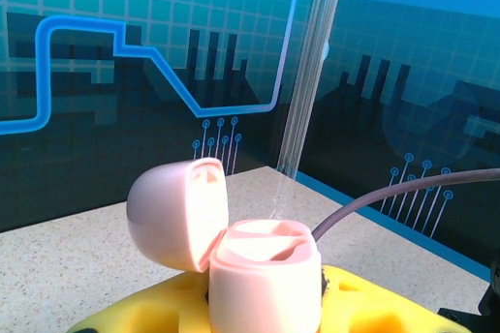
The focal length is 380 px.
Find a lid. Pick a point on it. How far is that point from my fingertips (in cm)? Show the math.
Where the fingertips would meet: pixel (266, 290), depth ~ 9.3 cm
Lid: pixel (176, 206), depth ~ 7.0 cm
Forward = object depth - fingertip depth = 7.0 - 9.3 = -2.3 cm
Right of the fingertips ~ -1.7 cm
Down from the fingertips ~ -2.4 cm
Distance = sqrt(forward**2 + right**2 + down**2) = sqrt((-2.3)**2 + (-1.7)**2 + (-2.4)**2) = 3.7 cm
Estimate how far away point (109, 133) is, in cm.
58.7
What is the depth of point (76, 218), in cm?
57.6
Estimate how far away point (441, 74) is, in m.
0.686
